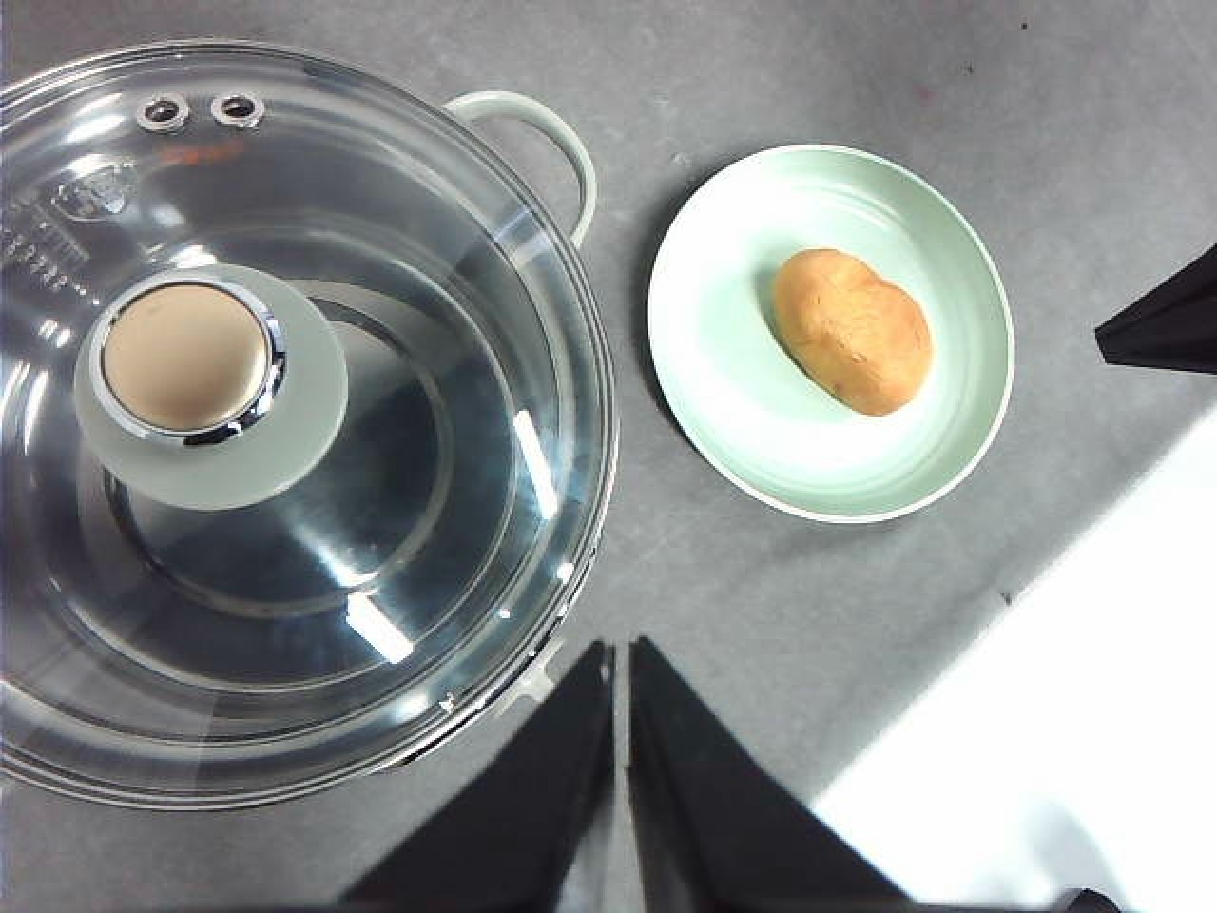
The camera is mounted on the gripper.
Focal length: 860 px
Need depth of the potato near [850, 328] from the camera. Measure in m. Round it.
approximately 0.43 metres

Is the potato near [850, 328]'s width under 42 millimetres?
no

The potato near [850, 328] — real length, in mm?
approximately 91 millimetres

